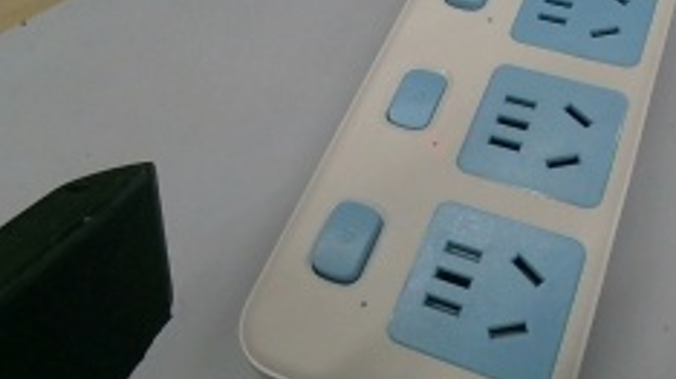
**Question:** A horizontal line sweeps down the photo from the top edge. Which of the power strip or the blue switch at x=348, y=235 does it touch first?
Options: the blue switch | the power strip
**Answer:** the blue switch

**Question:** If the picture were flipped upside down, would the power strip be above the blue switch?
Options: yes | no
**Answer:** yes

**Question:** Answer false or true: the power strip would be the shorter one if set beside the blue switch.
Options: false | true
**Answer:** false

**Question:** Which would use up less space in a suitcase: the blue switch or the power strip?
Options: the power strip | the blue switch
**Answer:** the blue switch

